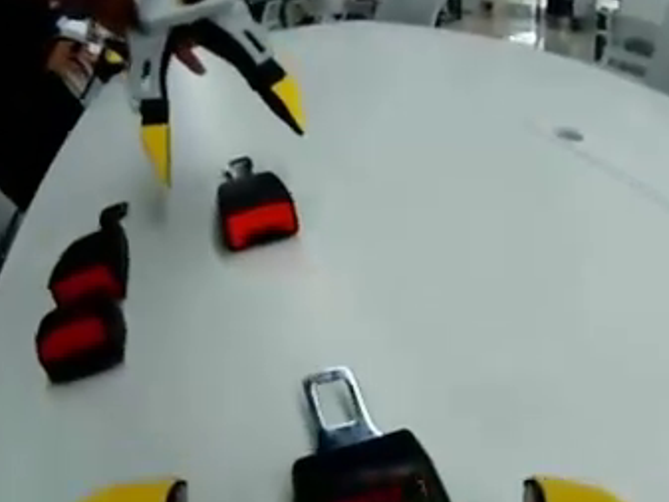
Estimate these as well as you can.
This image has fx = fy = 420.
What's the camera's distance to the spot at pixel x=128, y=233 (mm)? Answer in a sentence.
The spot at pixel x=128, y=233 lies at roughly 317 mm from the camera.
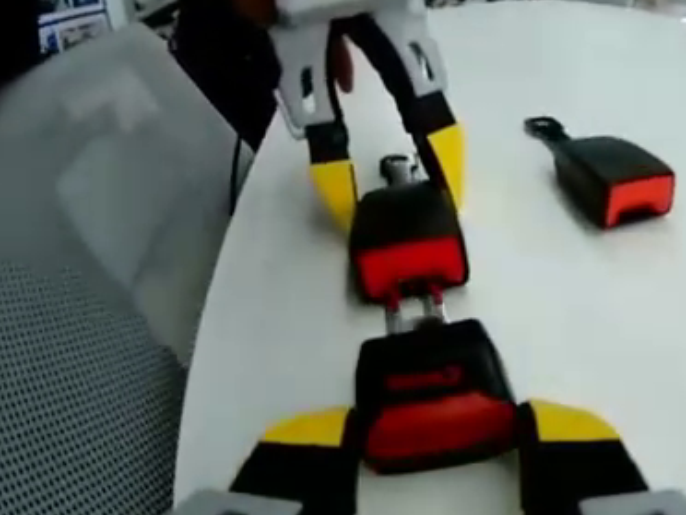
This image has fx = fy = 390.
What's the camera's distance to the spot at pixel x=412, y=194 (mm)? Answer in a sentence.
The spot at pixel x=412, y=194 lies at roughly 198 mm from the camera.
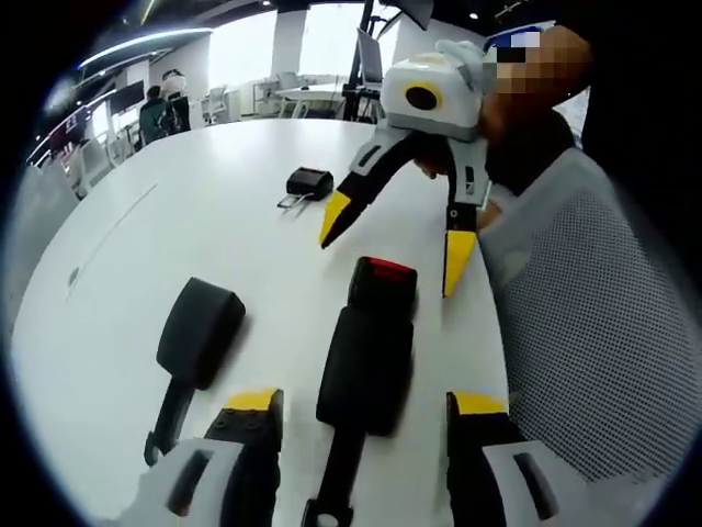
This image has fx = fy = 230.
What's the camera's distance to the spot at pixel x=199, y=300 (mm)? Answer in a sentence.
The spot at pixel x=199, y=300 lies at roughly 138 mm from the camera.
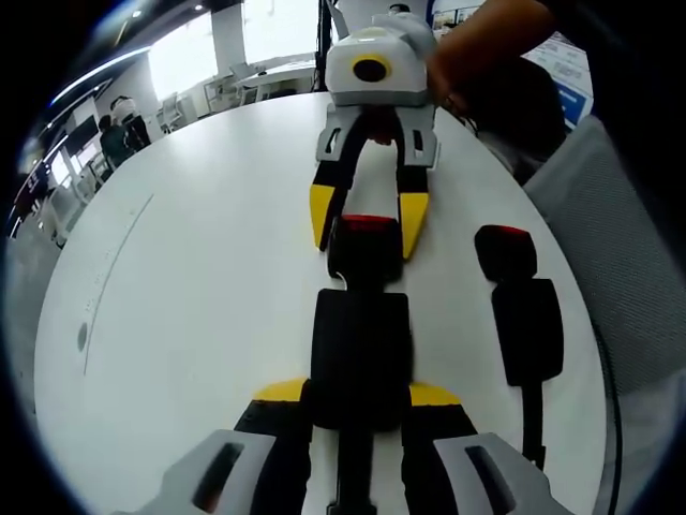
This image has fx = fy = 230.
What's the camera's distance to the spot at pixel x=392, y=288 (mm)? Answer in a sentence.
The spot at pixel x=392, y=288 lies at roughly 165 mm from the camera.
